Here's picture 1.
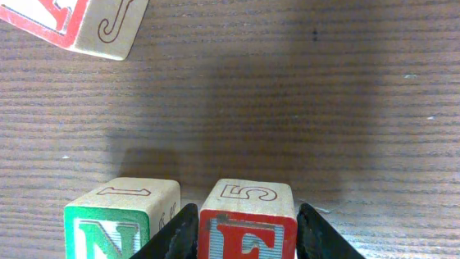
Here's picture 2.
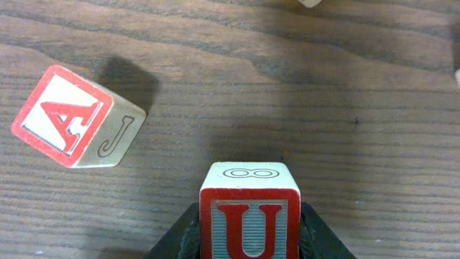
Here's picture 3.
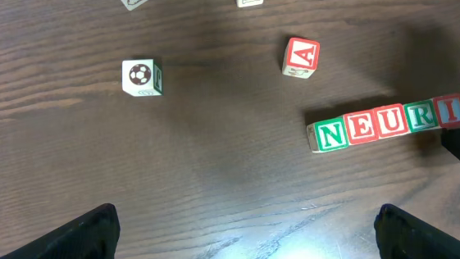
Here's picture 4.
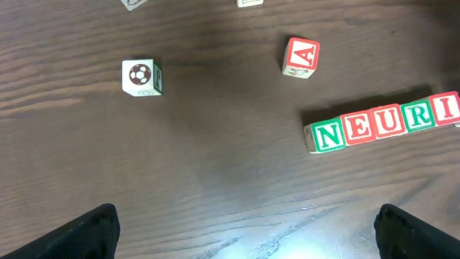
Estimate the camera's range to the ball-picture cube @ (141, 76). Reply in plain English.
In this image, the depth of the ball-picture cube @ (141, 76) is roughly 10.1 in.
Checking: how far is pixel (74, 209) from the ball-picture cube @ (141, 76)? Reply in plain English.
The Euclidean distance from pixel (74, 209) to the ball-picture cube @ (141, 76) measures 6.1 in.
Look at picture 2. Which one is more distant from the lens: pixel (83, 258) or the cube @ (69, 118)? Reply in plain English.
Of pixel (83, 258) and the cube @ (69, 118), the one farther from the camera is pixel (83, 258).
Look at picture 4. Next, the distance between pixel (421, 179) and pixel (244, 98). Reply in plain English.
From pixel (421, 179) to pixel (244, 98) it is 8.1 in.
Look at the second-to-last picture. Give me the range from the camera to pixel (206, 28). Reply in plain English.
The picture puts pixel (206, 28) at a depth of 11.6 in.
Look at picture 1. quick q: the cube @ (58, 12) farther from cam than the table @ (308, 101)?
no
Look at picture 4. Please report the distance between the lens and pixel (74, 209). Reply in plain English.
From where the picture was taken, pixel (74, 209) is about 11.0 in away.
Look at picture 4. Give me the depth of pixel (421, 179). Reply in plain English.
The depth of pixel (421, 179) is 10.6 in.
